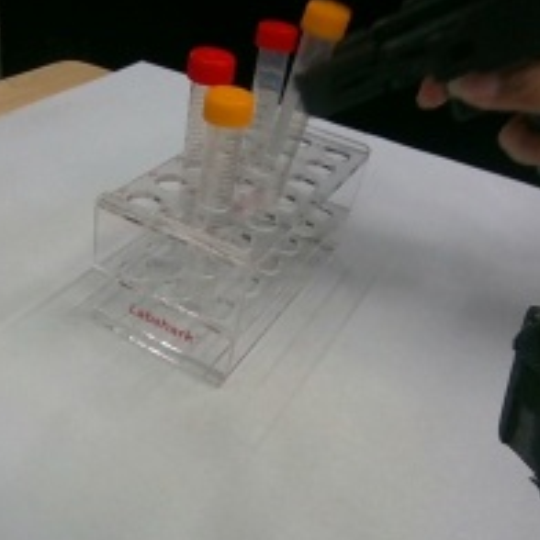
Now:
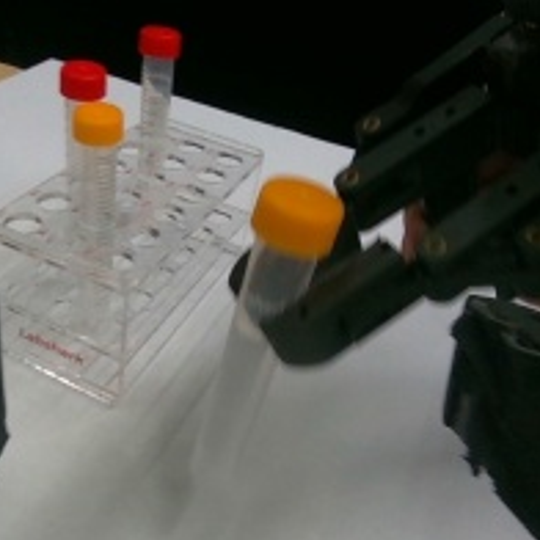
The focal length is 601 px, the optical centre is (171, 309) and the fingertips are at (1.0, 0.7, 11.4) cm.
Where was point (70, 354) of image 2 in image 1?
[180, 331]
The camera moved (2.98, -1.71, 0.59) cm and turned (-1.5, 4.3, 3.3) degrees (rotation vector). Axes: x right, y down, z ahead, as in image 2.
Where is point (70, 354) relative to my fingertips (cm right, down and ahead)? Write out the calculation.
Same point in image 1: (180, 331)
Lens distortion: small
With the camera's turn undone = (180, 331) rotated by (1.5, -4.3, -3.3) degrees = (136, 316)
Parallax in x = 136 − 70 = 66 px
Pixels from centre = 136 − 171 = -35 px
Depth = (focal length × move right − pixels from centre × move ahead) ÷ parallax = (601 × 2.98 − (-35) × 0.59) ÷ 66 = (1790.98 − (-20.65)) ÷ 66 = 1811.63 ÷ 66 = 27.4 cm
Right of the camera = (x − centre x) × depth ÷ focal length = (70 − 171) × 27.4 ÷ 601 = -4.6 cm
Down from the camera = (y − centre y) × depth ÷ focal length = (354 − 309) × 27.4 ÷ 601 = 2.1 cm
Offset = (right, down, depth) − fingertips = (-4.6, 2.1, 27.4) − (1.0, 0.7, 11.4) = (-5.6, 1.4, 16.0) cm
If I closed now, would that point be between the fingertips? no
